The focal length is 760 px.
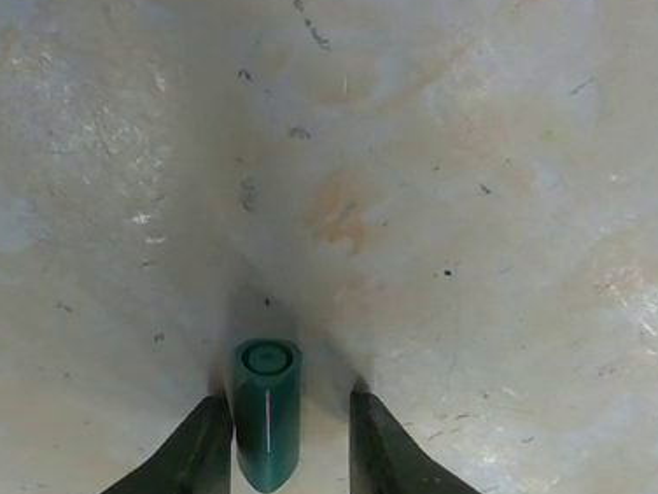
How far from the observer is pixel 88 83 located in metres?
0.109

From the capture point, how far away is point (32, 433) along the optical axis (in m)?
0.151

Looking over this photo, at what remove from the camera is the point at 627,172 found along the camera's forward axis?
12.0cm

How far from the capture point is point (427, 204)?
12.2 centimetres

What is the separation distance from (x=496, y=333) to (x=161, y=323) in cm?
6.0

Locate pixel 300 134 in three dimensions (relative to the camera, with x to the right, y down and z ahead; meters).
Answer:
(-0.004, -0.017, 0.114)

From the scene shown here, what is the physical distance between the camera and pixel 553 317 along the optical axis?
136 millimetres

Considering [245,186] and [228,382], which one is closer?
[245,186]

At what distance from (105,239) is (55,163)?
1.5 cm

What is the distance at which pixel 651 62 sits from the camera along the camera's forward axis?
109mm

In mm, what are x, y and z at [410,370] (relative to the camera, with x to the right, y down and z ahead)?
(15, 24, 143)

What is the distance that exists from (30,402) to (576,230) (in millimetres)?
107

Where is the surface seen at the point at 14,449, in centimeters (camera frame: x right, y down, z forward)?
(-6.7, 4.3, 15.4)

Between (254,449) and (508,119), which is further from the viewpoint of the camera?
(254,449)

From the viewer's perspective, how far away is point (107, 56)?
106mm

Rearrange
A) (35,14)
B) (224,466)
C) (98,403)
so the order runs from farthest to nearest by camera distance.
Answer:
(98,403), (224,466), (35,14)

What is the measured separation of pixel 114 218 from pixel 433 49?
0.056 meters

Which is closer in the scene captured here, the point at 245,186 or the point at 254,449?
the point at 245,186

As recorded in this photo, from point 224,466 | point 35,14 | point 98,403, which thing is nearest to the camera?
point 35,14

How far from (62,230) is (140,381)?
0.036 meters

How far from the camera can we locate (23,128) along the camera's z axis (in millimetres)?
112

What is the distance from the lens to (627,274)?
0.131 meters
